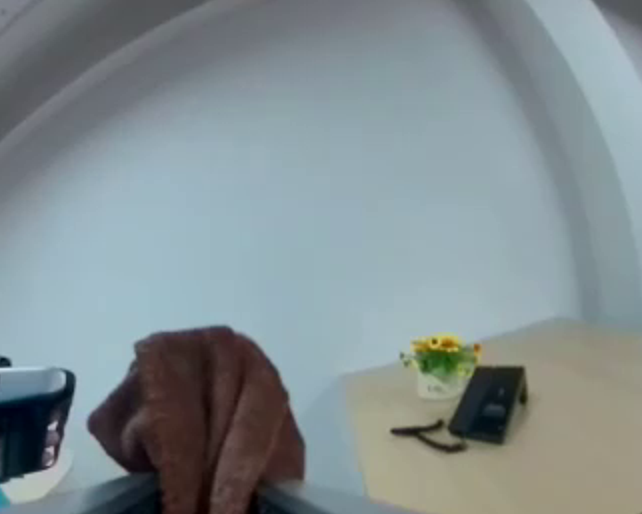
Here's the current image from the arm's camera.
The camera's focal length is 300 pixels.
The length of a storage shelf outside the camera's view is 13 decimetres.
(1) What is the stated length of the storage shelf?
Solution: 13 decimetres.
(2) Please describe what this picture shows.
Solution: A gripper holds a brown cloth in front of a pale wall, with a light-coloured tabletop to the right bearing a dark telephone and a small pot of yellow flowers.
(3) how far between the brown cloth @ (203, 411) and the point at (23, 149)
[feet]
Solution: Approx. 7.6 ft.
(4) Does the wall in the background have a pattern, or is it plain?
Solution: The wall is plain, with no visible pattern.
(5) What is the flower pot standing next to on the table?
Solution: It is standing next to a black desk telephone.
